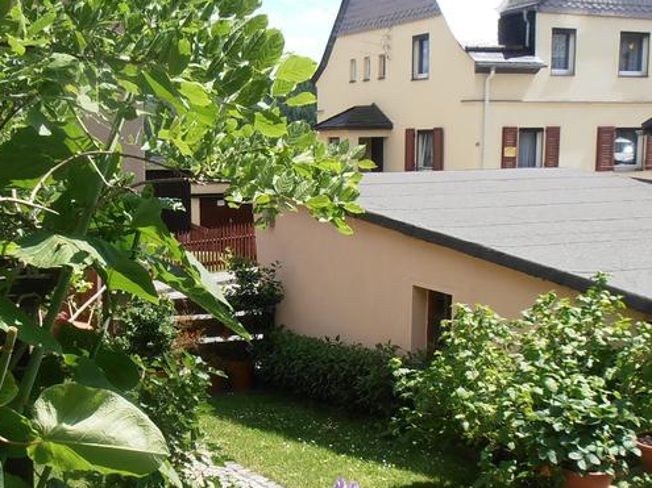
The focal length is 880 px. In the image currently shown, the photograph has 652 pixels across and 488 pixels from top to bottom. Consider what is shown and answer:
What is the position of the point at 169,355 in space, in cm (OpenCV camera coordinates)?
(-87, 62, 479)

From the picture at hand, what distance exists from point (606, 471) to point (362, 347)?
5321 millimetres

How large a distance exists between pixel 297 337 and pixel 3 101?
420 inches

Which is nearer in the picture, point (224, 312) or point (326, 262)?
point (224, 312)

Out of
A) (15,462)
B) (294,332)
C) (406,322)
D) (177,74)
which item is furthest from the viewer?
(294,332)

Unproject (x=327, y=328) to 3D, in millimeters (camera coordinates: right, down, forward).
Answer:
(10, 1198, 12350)

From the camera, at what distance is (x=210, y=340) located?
13201 millimetres

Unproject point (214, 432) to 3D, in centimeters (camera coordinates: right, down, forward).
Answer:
(-126, 212, 967)

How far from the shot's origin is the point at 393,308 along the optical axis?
11.0 metres

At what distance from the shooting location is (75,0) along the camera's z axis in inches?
54.7

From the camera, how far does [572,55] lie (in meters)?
26.6

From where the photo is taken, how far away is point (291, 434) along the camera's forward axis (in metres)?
9.71

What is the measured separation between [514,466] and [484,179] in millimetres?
7727

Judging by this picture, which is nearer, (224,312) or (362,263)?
(224,312)

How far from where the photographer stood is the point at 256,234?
1703cm

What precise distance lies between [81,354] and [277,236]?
37.8ft

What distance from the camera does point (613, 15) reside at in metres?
27.2

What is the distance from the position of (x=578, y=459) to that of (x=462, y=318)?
1516 mm

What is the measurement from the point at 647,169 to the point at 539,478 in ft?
77.9

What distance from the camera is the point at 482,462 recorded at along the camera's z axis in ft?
20.4

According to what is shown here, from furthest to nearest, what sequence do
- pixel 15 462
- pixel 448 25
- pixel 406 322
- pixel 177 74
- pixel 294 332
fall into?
1. pixel 448 25
2. pixel 294 332
3. pixel 406 322
4. pixel 15 462
5. pixel 177 74

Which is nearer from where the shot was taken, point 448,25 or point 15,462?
point 15,462

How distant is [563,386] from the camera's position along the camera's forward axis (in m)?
6.42
